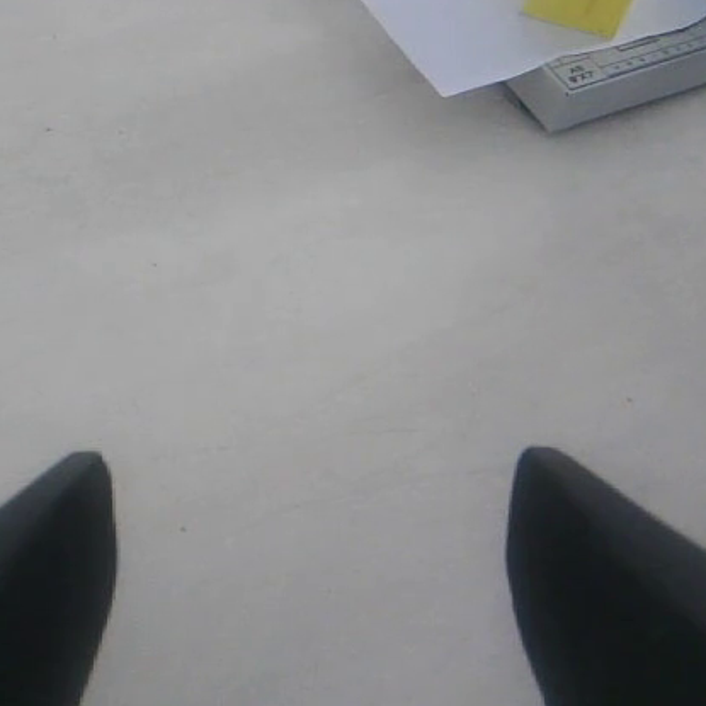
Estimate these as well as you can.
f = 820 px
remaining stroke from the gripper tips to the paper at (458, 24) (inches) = 17
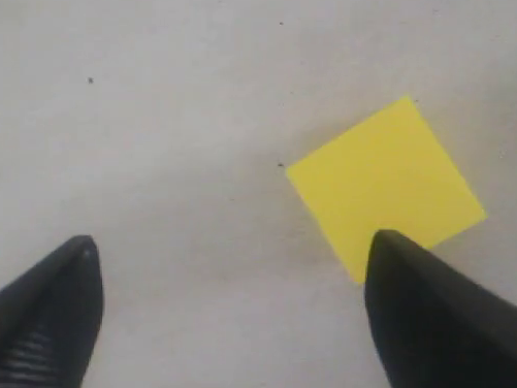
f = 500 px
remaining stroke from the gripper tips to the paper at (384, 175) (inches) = 4
